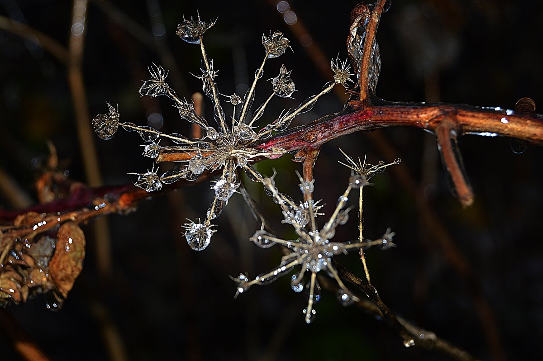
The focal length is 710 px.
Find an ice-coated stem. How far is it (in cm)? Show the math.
Pixel: (214, 90)
Opposite edges: (200, 37), (225, 133)
Size in the image = √((225 - 200)² + (133 - 37)²) = 99 px
Physical size ≈ 2.4 cm
Distance from the camera = focal length · physical size / size in the image = 710 · 2.4 / 99 = 17.2 cm
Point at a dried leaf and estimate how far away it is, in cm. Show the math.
Pixel: (67, 258)
Opposite edges: (62, 297), (73, 223)
Size in the image = √((73 - 62)² + (297 - 223)²) = 75 px
Physical size ≈ 1.9 cm
Distance from the camera = focal length · physical size / size in the image = 710 · 1.9 / 75 = 18.0 cm
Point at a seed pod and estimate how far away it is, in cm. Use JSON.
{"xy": [106, 123], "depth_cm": 16.6}
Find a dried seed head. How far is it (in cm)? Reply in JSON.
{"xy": [192, 30], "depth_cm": 17.5}
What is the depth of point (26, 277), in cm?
18.4
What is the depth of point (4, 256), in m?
0.18
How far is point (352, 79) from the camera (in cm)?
16.9
